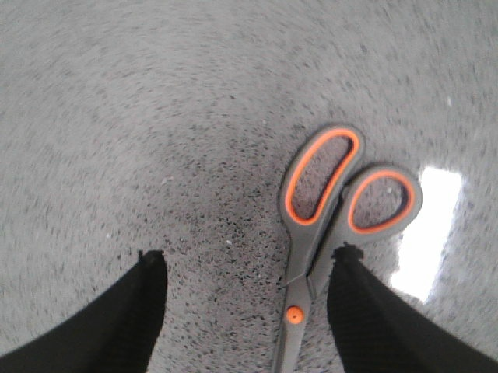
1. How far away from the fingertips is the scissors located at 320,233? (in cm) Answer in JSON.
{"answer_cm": 12.8}
